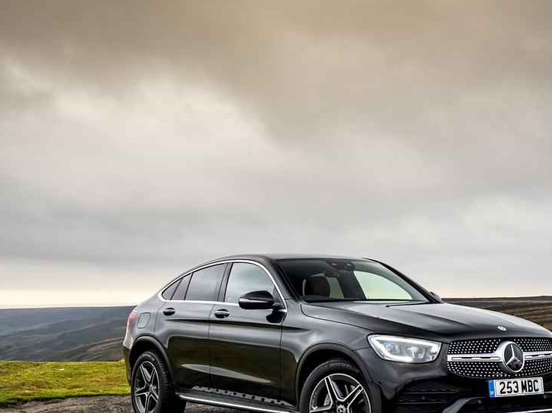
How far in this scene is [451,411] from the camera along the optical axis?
6.61 m

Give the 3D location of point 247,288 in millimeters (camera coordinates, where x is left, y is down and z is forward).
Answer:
(321, 917, 8769)

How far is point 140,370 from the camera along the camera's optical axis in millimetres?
10092

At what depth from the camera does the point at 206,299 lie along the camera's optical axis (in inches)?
366

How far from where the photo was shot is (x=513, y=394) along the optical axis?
6854 mm

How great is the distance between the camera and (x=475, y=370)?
266 inches

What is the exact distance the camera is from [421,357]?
22.1 feet

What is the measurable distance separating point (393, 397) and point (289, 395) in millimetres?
1373

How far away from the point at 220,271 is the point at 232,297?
0.53m

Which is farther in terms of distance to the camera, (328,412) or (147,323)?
(147,323)

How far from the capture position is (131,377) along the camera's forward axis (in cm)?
1022

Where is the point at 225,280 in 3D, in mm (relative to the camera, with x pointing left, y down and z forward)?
(592, 862, 9188)

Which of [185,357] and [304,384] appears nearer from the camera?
[304,384]

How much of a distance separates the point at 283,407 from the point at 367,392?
1253 mm

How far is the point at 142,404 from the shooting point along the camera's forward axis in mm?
9957

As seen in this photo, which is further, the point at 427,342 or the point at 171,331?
the point at 171,331

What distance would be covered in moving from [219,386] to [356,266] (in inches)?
81.6

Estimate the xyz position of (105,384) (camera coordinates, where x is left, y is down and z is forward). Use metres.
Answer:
(3.42, 3.60, 15.90)

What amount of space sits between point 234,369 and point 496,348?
9.59ft

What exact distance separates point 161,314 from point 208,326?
117 cm

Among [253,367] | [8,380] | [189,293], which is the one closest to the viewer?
[253,367]

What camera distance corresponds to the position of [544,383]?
7.17 meters

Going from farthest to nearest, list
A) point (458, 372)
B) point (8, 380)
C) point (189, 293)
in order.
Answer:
1. point (8, 380)
2. point (189, 293)
3. point (458, 372)
